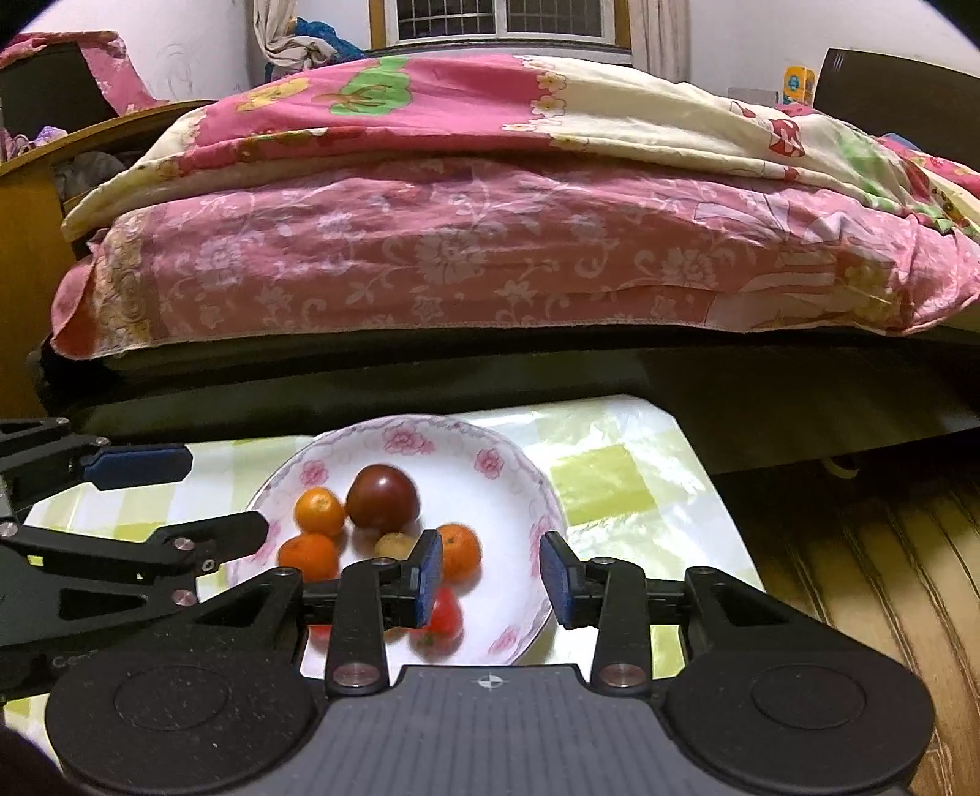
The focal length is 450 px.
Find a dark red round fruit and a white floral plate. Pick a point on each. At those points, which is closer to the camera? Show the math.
Dark red round fruit: pixel (383, 496), depth ≈ 23.2 cm
White floral plate: pixel (471, 476), depth ≈ 27.1 cm
Comparison: 23.2 < 27.1
Closer to the camera: dark red round fruit
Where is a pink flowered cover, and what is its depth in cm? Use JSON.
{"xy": [416, 241], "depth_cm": 26.1}
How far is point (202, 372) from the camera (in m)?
0.300
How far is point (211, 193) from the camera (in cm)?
26.0
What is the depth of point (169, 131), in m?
0.310
